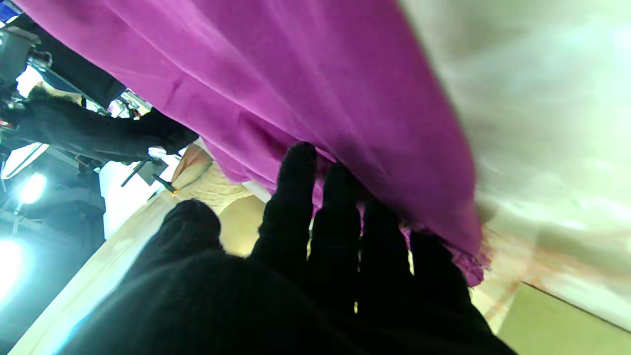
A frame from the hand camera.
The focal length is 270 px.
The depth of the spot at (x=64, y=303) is 88.4 cm.
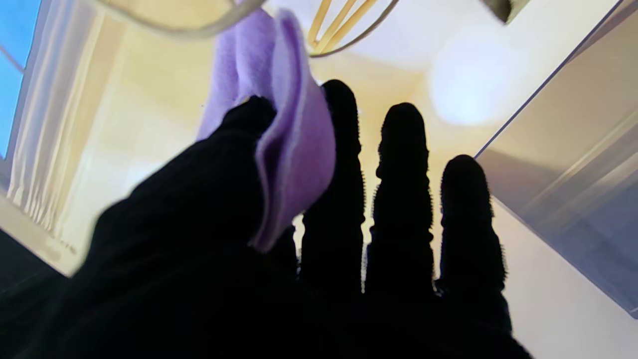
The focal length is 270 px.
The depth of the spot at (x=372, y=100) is 45.2 cm.
